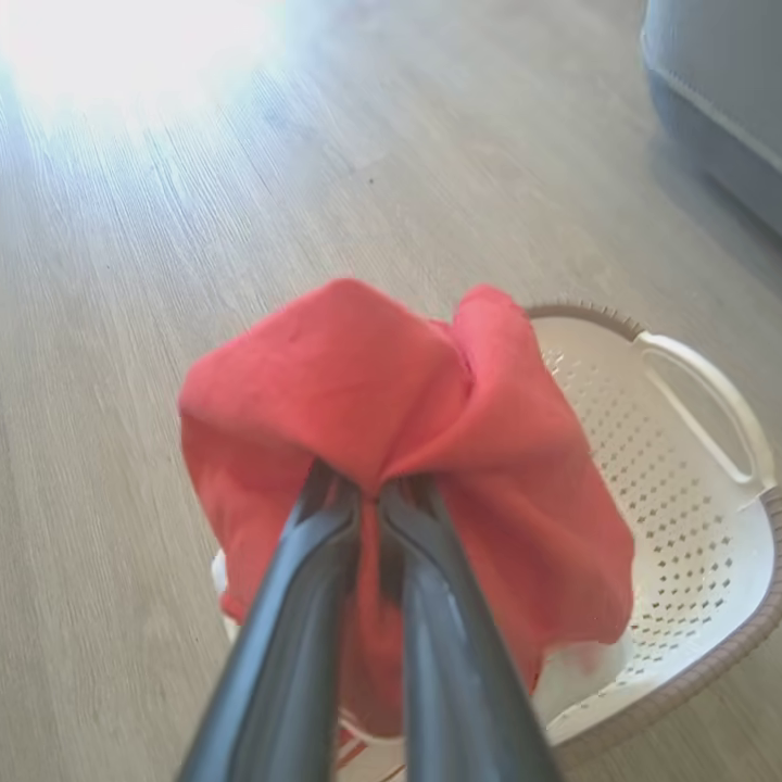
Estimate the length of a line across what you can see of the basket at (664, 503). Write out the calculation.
Real size ≈ 20.2 cm
Endpoints: (662, 336), (667, 710)
Size in the image = √((667 - 662)² + (710 - 336)²) = 374 px
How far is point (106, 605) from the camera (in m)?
0.47
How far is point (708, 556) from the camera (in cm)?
32.8
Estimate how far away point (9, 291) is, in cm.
66.5
